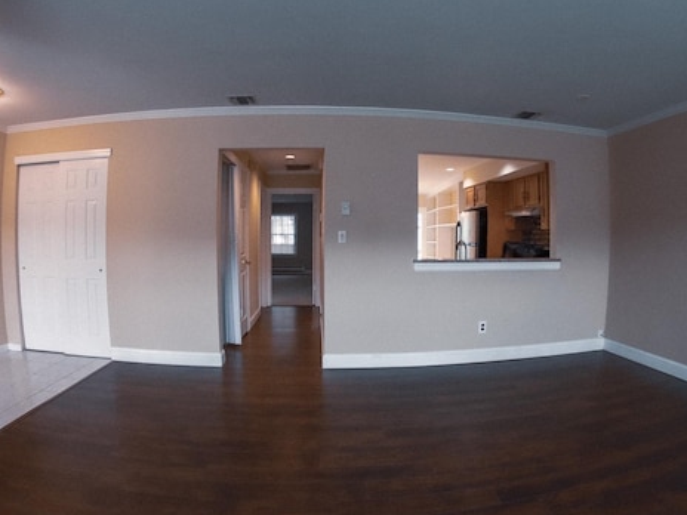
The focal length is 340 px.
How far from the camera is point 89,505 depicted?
54.5 inches

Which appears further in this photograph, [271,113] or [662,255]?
[662,255]

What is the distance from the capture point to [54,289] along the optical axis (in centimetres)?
303

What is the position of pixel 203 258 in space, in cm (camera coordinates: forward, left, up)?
(297, 133, 0)

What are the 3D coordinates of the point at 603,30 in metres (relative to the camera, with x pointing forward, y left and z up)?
(2.05, -1.39, 1.25)

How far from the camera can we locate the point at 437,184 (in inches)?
285

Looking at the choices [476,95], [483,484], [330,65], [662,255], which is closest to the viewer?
[483,484]

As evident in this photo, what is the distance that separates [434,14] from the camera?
1.79 meters

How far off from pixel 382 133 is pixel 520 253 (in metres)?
2.77

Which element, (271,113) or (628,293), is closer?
(271,113)

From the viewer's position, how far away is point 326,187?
312 cm

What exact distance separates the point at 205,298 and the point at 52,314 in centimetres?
170

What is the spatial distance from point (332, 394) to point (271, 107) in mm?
2471

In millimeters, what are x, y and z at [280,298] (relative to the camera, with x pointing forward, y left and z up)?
(6711, 1351, -810)

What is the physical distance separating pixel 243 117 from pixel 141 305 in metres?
2.01

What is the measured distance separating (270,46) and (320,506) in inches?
96.5

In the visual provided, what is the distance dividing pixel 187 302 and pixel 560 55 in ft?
11.0

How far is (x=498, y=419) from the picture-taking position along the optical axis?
2.44 m

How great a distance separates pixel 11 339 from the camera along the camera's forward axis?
3095mm

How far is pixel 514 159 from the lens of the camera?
3.59 meters

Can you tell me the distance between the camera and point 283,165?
5007 mm

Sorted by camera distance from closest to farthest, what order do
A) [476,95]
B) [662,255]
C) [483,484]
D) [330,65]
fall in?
[483,484] < [330,65] < [476,95] < [662,255]
